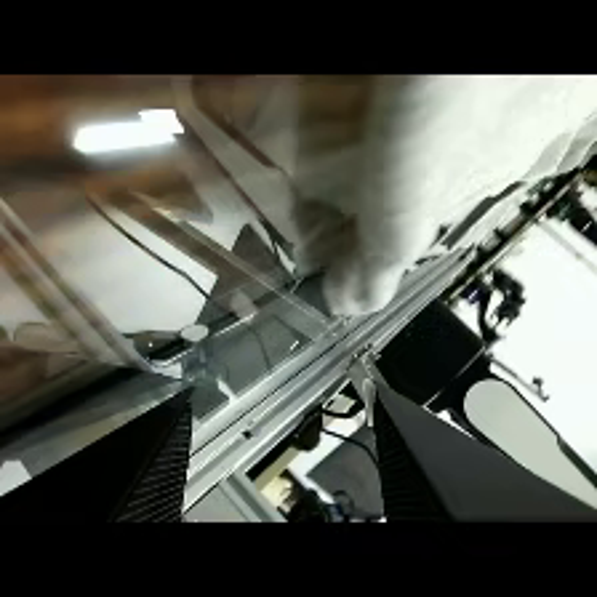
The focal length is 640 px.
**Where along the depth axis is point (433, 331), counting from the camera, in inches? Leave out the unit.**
24.8

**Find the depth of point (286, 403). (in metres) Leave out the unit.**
0.425

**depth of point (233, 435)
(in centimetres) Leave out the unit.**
37.9

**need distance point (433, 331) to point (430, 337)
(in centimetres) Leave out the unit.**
0.6

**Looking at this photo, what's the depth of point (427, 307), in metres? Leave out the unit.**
0.641

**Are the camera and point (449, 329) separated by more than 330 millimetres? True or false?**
true

